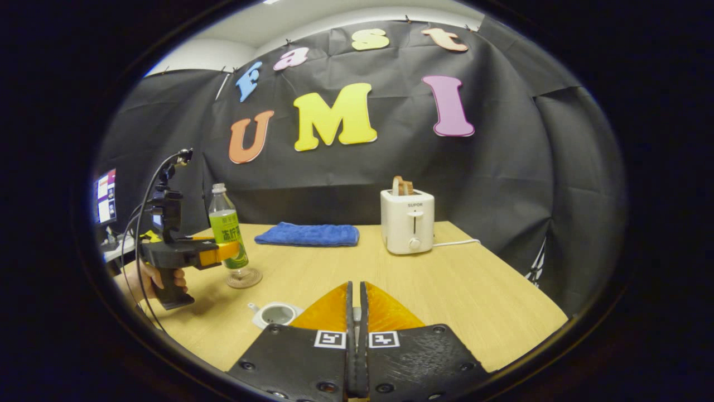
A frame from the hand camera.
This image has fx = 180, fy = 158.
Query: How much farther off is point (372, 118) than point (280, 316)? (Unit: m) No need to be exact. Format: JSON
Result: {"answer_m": 0.42}
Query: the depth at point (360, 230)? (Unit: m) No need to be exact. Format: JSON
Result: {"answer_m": 0.66}
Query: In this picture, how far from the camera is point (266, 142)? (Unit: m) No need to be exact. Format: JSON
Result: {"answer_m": 0.71}
